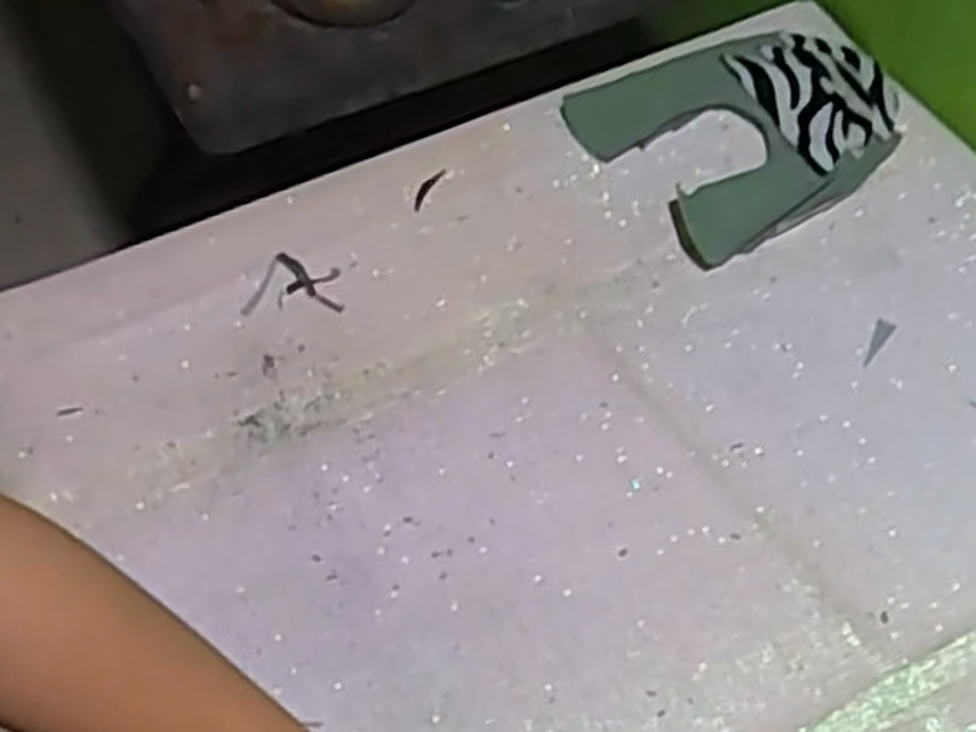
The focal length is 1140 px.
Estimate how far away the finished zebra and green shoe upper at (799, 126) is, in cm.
72.4
